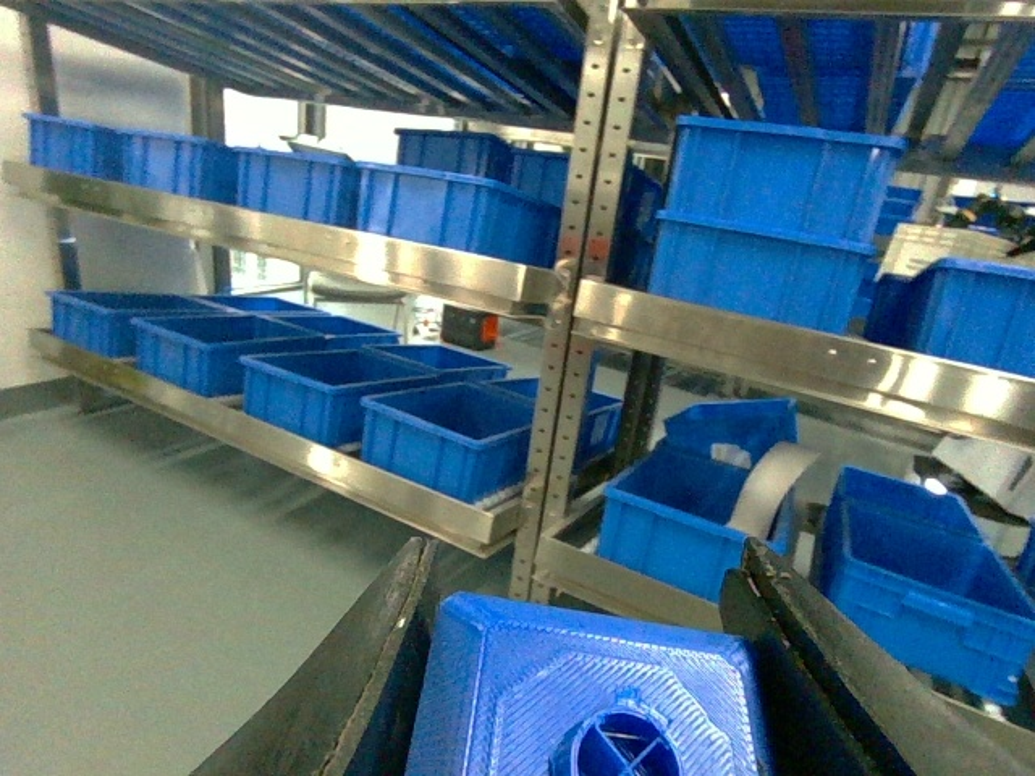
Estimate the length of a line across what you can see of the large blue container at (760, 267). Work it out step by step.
True size ≈ 13.9 cm
Opposite edges: (753, 314), (767, 233)
Size in pixels = √((767 - 753)² + (314 - 233)²) = 82 px
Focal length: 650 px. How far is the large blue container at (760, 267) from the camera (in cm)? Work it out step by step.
Distance from the camera = focal length × true size / size in pixels = 650 × 13.9 / 82 = 110.2 cm
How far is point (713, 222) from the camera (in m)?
1.12
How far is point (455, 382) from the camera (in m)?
2.04
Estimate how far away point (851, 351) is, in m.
1.03
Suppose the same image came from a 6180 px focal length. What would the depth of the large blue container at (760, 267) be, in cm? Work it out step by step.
Distance from the camera = focal length × true size / size in pixels = 6180 × 13.9 / 82 = 1047.6 cm
